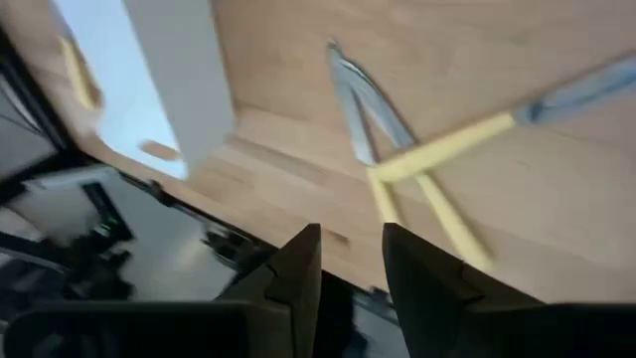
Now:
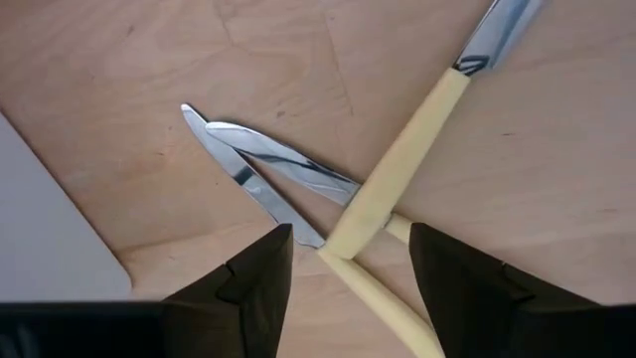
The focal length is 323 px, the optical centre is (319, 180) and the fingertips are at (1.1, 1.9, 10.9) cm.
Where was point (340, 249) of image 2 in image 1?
[382, 174]
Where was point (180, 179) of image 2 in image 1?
[303, 81]
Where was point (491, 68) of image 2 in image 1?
[534, 123]
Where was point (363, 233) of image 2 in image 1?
[400, 173]
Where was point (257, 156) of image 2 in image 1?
[361, 96]
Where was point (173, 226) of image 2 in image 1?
[282, 105]
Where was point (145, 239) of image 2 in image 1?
[260, 104]
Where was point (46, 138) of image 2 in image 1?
[228, 9]
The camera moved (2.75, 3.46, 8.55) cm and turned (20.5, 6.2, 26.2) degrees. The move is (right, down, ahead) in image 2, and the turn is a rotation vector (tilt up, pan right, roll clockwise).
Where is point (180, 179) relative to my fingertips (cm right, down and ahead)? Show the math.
In image 1: (303, 81)
Lens distortion: small
Corrected for the turn = (303, 81) rotated by (-20.5, -6.2, -26.2) degrees = (254, 220)
Shift in x = 254 - 180 = 74 px
Pixels from centre = 254 - 319 = -65 px
Depth = (focal length * move right - pixels from centre * move ahead) / shift = (323 * 2.75 - (-65) * 8.55) / 74 = (888.25 - (-555.75)) / 74 = 1444 / 74 = 19.5 cm
Right of the camera = (x - centre x) * depth / focal length = (180 - 319) * 19.5 / 323 = -8.4 cm
Down from the camera = (y - centre y) * depth / focal length = (179 - 180) * 19.5 / 323 = -0.1 cm
From the fingertips = (right, down, depth) - fingertips = (-8.4, -0.1, 19.5) - (1.1, 1.9, 10.9) = (-9.5, -2.0, 8.6) cm
Between the fingers? no
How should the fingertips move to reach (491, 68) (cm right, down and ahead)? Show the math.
In image 1: (534, 123)
Lens distortion: small
Corrected for the turn = (534, 123) rotated by (-20.5, -6.2, -26.2) degrees = (462, 162)
Shift in y = 162 - 68 = 94 px
Pixels from centre = 162 - 180 = -18 px
Depth = (focal length * move down - pixels from centre * move ahead) / shift = (323 * 3.46 - (-18) * 8.55) / 94 = (1117.58 - (-153.9)) / 94 = 1271.48 / 94 = 13.5 cm
Right of the camera ≈ 7.3 cm
Down from the camera ≈ -4.8 cm
From the fingertips = (right, down, depth) - fingertips = (7.3, -4.8, 13.5) - (1.1, 1.9, 10.9) = (6.2, -6.7, 2.6) cm
Between the fingers? no
